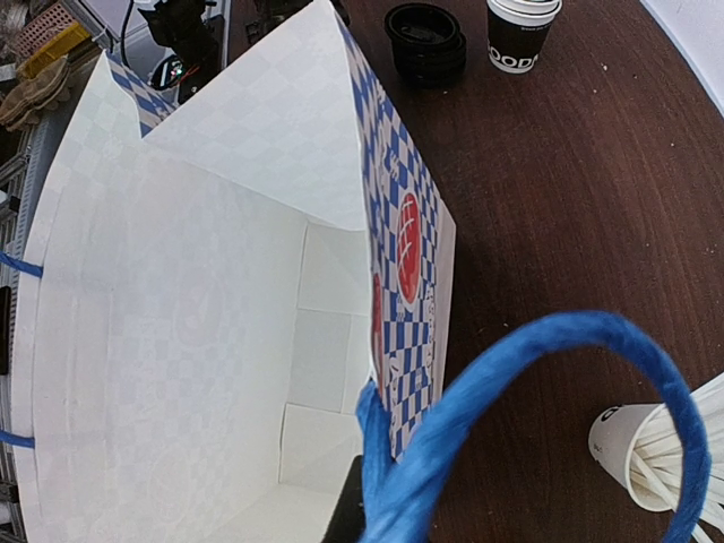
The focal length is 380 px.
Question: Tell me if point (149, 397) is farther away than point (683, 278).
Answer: nope

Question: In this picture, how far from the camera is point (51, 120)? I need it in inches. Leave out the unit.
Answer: 22.7

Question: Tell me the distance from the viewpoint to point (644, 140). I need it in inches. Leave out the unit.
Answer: 14.6

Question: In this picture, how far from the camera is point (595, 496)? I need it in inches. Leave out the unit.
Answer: 11.5

